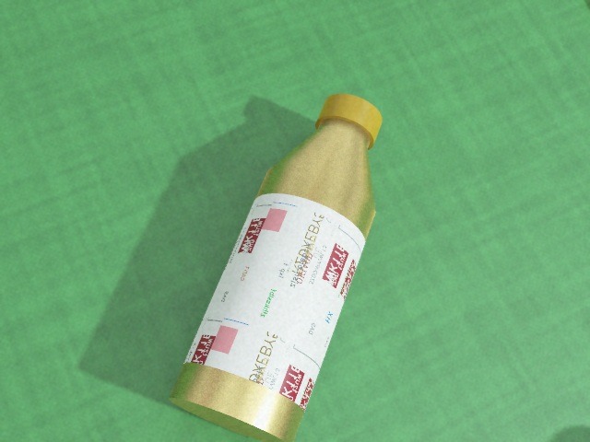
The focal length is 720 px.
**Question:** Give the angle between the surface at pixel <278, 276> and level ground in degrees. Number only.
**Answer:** 7

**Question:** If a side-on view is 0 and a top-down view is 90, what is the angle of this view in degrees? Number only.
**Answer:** 68

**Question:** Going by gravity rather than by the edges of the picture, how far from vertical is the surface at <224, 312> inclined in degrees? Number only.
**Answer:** 46

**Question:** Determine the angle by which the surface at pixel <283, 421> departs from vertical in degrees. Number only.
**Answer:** 45

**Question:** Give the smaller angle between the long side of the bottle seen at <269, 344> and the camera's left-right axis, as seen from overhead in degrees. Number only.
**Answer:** 69

